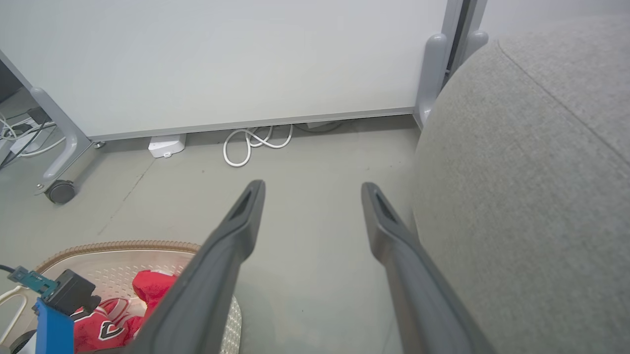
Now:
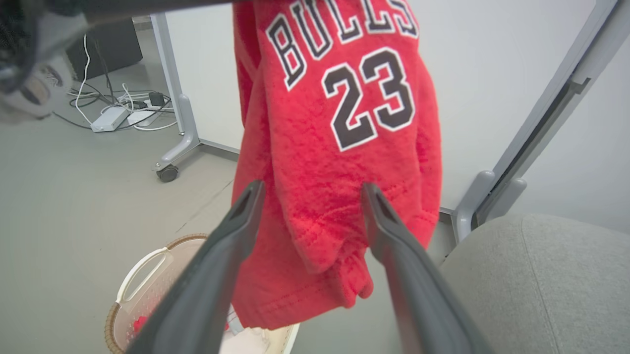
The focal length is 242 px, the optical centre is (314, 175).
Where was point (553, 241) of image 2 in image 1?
[561, 41]
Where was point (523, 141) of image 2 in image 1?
out of view
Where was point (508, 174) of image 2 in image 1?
[463, 31]
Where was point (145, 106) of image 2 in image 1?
[29, 128]
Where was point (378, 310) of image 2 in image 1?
[356, 255]
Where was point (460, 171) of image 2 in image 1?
[403, 49]
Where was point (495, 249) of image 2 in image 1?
[471, 98]
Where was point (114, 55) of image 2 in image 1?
out of view
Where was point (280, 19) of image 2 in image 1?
out of view
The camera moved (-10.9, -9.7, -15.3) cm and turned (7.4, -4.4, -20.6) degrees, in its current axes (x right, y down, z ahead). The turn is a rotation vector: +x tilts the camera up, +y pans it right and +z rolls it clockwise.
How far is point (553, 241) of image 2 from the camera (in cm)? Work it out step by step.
Same point in image 1: (561, 41)
Lens distortion: too large to triangulate
Estimated depth ≈ 31.4 cm
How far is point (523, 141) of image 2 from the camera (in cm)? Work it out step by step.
Same point in image 1: out of view, so can't triangulate
Estimated depth ≈ 55.2 cm
